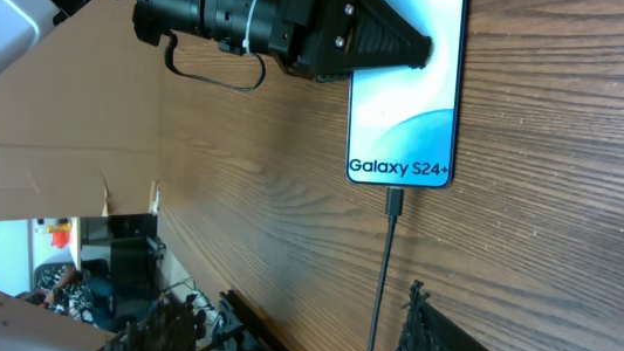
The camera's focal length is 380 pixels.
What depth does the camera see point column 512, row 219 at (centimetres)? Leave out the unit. 24.6
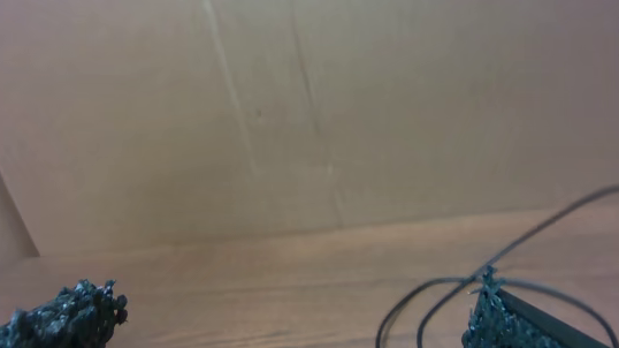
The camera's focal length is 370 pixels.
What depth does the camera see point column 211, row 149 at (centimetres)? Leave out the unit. 70.8
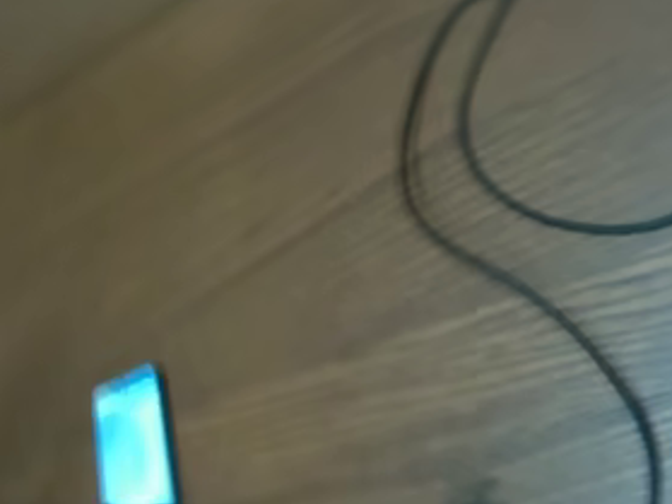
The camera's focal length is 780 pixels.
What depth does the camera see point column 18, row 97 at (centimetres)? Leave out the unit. 80.7
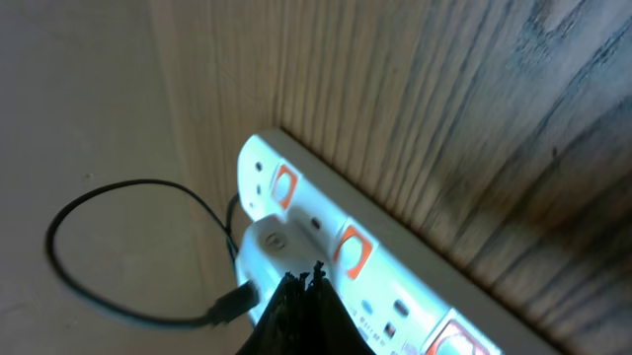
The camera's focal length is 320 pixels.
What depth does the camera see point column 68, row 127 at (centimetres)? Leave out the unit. 37.6
